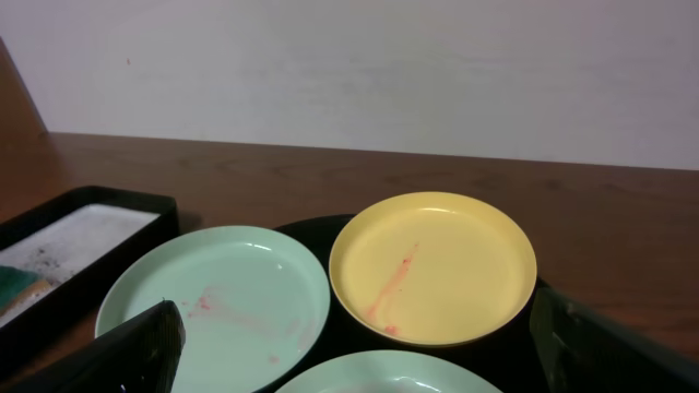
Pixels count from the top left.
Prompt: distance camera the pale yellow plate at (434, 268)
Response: About 33 centimeters

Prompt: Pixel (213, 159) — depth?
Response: About 65 centimeters

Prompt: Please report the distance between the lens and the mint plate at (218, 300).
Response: About 32 centimeters

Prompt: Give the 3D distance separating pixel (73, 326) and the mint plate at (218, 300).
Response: About 14 centimeters

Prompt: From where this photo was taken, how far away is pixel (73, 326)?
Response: About 32 centimeters

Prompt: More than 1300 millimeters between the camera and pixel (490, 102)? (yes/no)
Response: No

